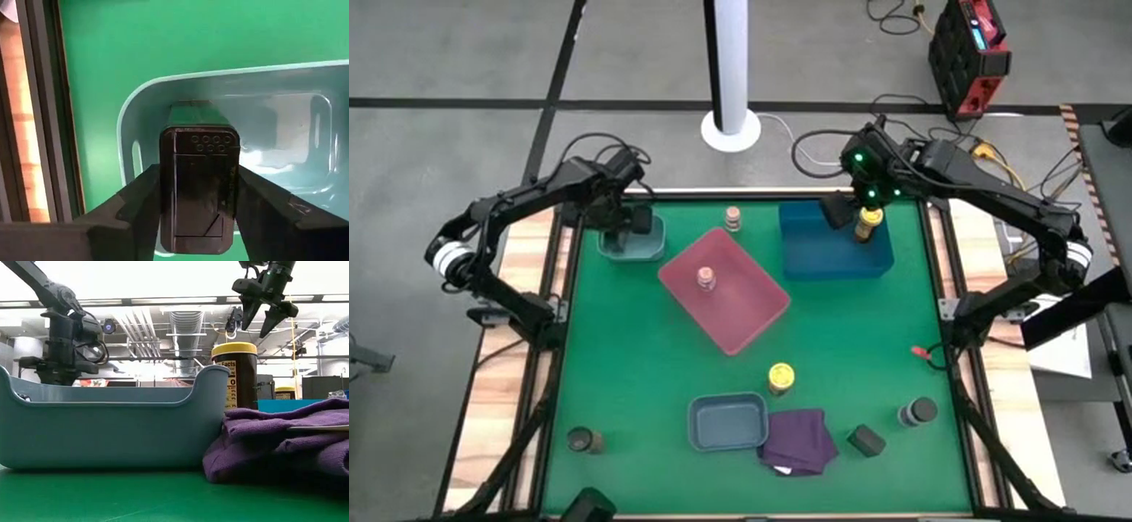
the spot at 344,205 distance from lens: 6.1in
real distance the dark jar at 199,184 to the spot at 127,131: 2.3in
the dark jar at 199,184 distance from lens: 3.6in
farther one between the spot at 127,131 and the spot at 106,63: the spot at 106,63
lens-to-spot at 92,39 distance: 7.2in
camera range to the spot at 96,161: 7.9in
direct distance the spot at 92,39–the spot at 106,63: 0.8in
